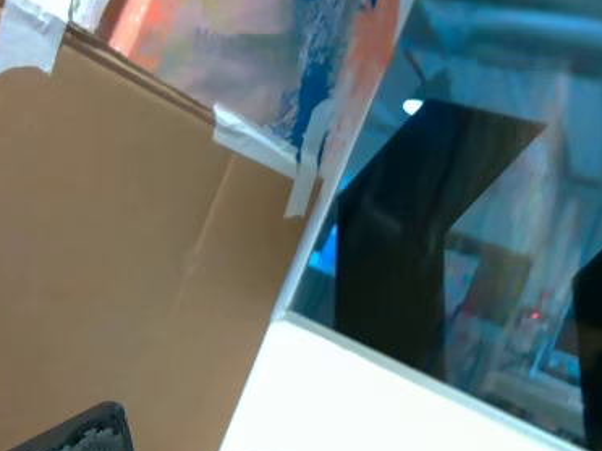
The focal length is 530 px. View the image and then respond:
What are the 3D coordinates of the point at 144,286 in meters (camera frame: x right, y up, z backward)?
(-0.185, -0.075, -0.664)

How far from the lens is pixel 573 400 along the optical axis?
672 mm

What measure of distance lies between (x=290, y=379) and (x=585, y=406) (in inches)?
17.98

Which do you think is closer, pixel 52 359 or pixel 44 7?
pixel 44 7

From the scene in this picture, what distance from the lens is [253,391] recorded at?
89.4cm

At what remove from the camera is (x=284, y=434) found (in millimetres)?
853

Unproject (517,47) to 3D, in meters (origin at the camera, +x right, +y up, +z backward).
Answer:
(0.344, 0.284, -0.807)

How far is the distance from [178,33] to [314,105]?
26.6 cm

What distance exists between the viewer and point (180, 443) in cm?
80.5

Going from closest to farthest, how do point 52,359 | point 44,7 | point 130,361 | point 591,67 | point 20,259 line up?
point 44,7 < point 20,259 < point 52,359 < point 130,361 < point 591,67

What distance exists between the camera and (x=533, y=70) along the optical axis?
787 mm

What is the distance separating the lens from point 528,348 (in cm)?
71.8

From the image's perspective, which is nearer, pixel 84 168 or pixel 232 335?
pixel 84 168

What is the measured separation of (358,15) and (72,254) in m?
0.55

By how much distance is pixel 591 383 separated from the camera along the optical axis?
664mm

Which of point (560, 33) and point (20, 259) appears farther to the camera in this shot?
point (560, 33)

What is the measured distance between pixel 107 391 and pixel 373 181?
50.9 cm

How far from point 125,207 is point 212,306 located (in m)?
0.22

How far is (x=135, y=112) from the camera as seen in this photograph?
0.58 m

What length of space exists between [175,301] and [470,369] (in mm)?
433

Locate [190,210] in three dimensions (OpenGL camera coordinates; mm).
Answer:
(-135, 17, -684)

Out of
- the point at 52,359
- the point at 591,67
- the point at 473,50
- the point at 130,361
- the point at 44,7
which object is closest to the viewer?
the point at 44,7

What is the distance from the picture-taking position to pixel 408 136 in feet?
2.89
